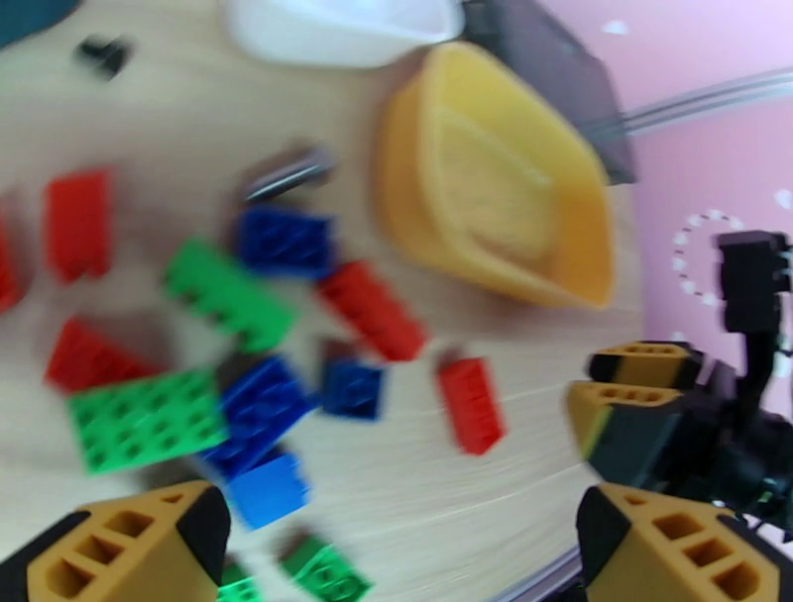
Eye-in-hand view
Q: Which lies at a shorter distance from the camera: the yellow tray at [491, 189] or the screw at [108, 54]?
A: screw
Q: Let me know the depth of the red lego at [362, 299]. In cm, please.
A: 21.6
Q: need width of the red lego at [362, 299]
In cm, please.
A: 2.8
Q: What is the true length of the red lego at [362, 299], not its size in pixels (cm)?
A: 6.5
